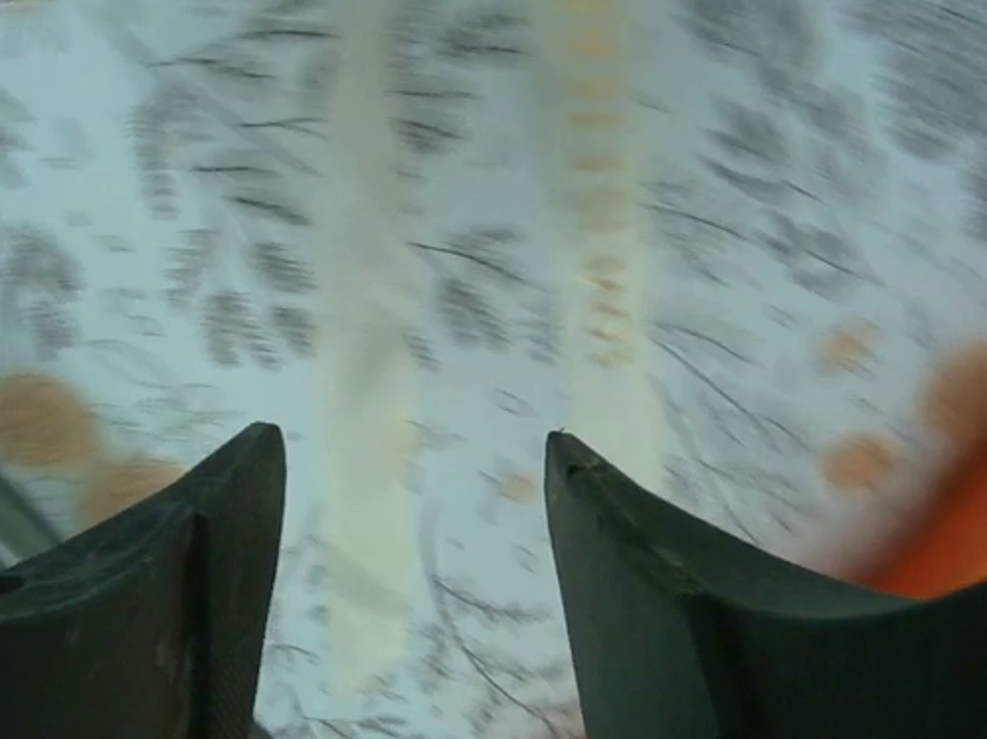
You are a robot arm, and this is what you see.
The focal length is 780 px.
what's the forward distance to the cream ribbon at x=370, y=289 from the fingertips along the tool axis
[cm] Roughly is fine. I'd say 5 cm.
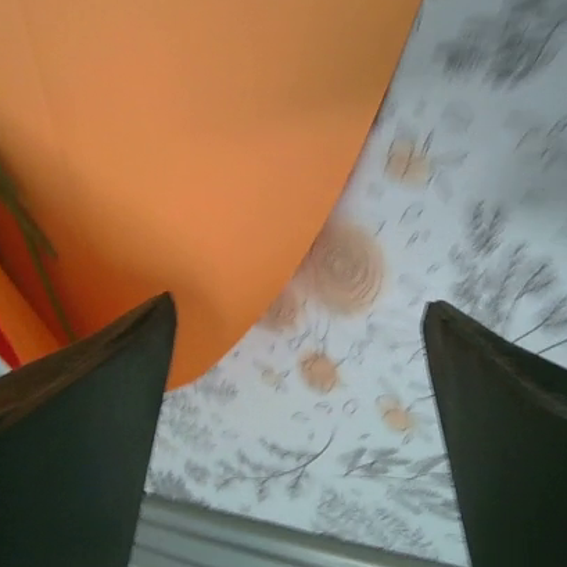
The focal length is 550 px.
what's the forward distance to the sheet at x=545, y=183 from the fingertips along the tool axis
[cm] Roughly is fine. I'd say 4 cm.
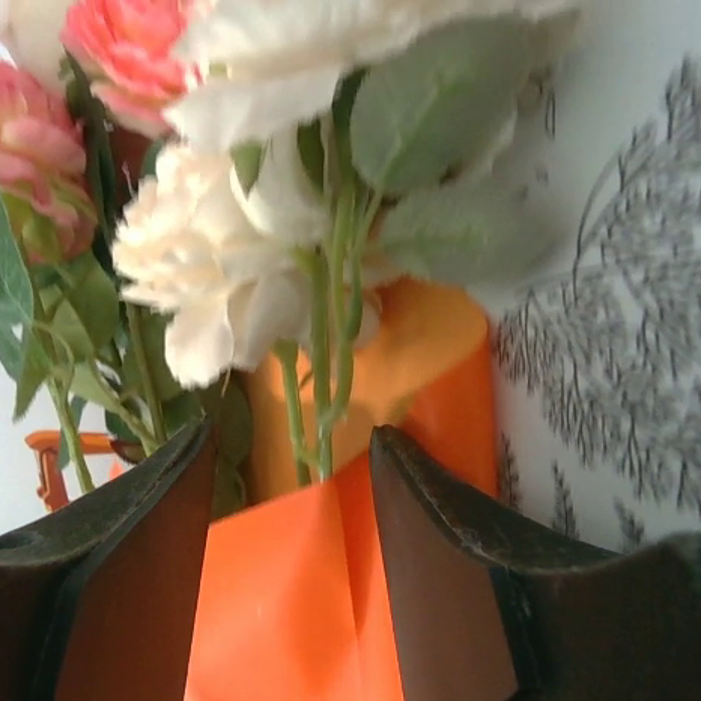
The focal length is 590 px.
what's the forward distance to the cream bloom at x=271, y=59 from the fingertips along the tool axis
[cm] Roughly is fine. I'd say 3 cm.
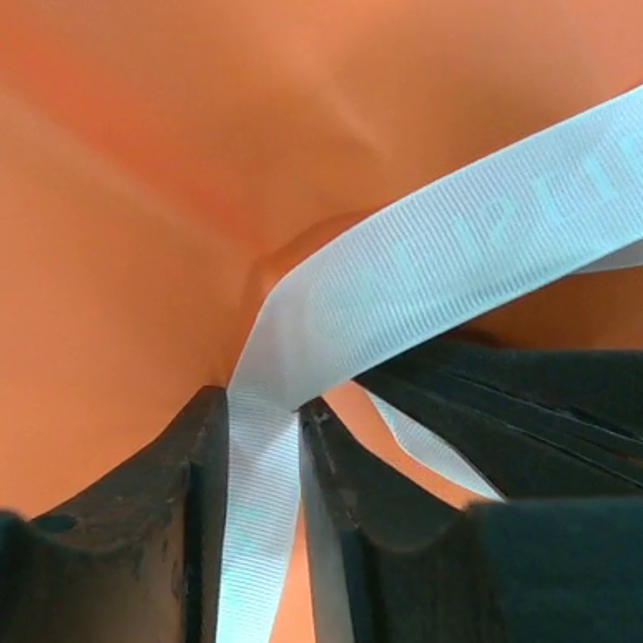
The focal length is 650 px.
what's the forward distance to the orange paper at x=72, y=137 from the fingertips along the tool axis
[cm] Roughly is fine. I'd say 4 cm.
